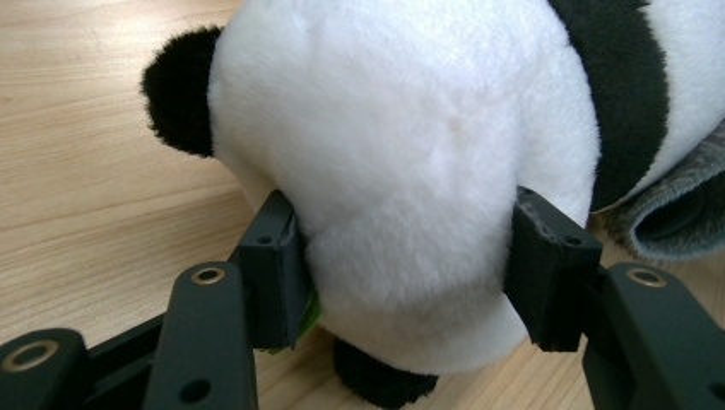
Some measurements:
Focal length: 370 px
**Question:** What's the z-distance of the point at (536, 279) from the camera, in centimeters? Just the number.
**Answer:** 7.5

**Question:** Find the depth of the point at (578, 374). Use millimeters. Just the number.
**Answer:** 170

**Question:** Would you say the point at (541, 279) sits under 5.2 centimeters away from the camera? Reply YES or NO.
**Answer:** NO.

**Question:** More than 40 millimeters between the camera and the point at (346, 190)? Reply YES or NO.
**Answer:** YES.

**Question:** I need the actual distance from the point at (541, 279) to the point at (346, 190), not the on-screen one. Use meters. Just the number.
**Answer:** 0.043

